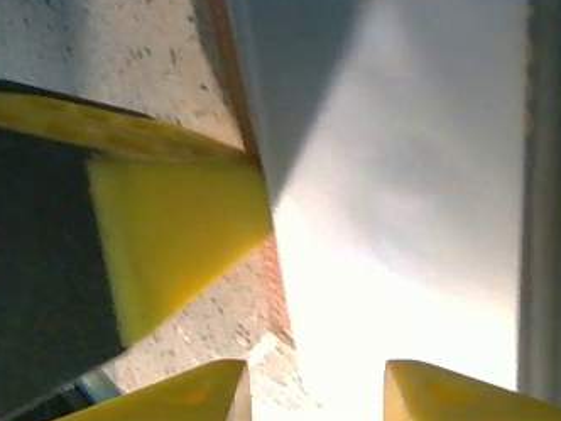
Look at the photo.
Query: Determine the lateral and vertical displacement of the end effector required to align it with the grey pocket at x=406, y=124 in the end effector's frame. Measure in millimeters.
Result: 12 millimeters right, then 36 millimeters up.
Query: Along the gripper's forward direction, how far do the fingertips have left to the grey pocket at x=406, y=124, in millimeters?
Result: Around 12 millimeters.
